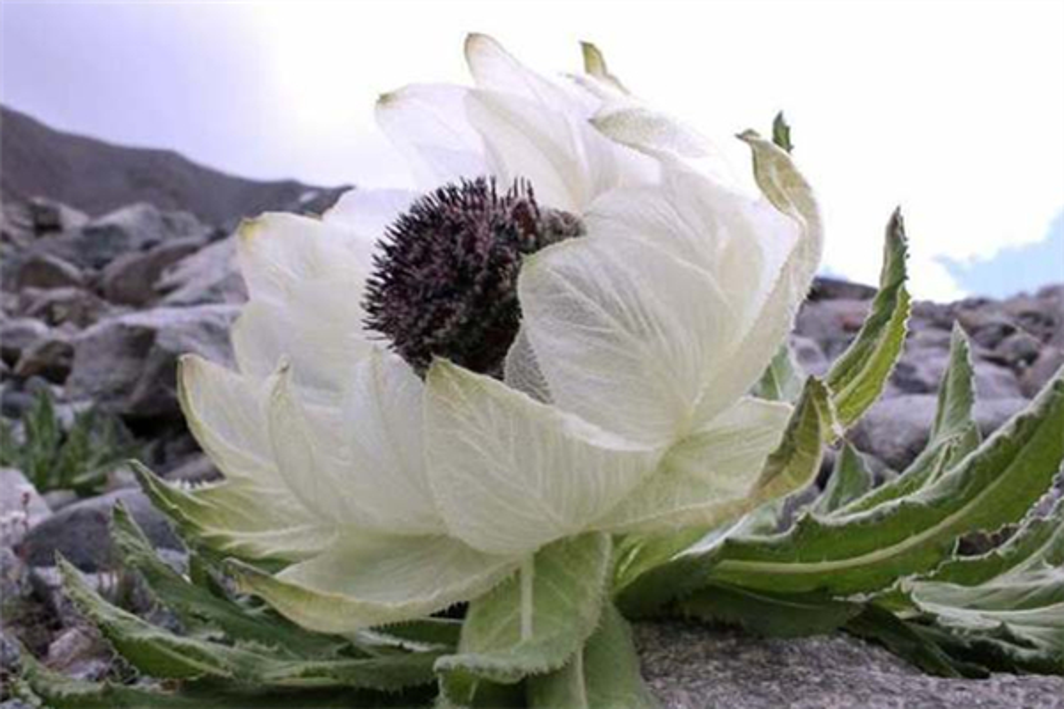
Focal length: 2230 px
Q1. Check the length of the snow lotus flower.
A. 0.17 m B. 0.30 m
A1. A

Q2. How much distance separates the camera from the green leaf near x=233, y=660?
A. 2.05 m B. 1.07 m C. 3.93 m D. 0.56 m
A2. D

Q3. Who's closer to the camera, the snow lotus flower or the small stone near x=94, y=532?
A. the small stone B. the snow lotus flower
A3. B

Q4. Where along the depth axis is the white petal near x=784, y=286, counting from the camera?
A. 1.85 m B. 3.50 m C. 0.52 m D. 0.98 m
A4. C

